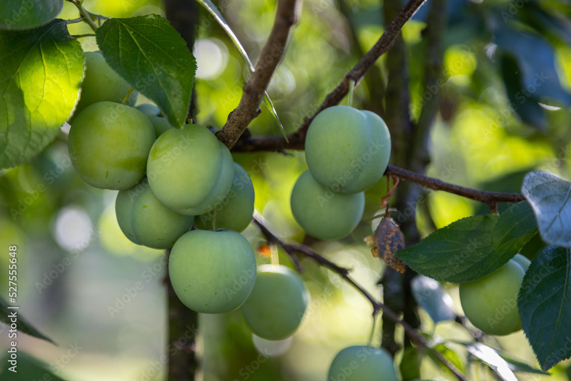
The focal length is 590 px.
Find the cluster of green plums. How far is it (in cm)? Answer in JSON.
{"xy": [180, 203], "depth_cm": 25.6}
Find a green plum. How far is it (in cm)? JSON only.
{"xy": [190, 170], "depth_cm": 25.2}
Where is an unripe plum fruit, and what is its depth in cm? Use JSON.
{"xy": [212, 270], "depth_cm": 26.3}
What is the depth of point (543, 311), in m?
0.27
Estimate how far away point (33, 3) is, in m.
0.24
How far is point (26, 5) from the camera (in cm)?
23.5
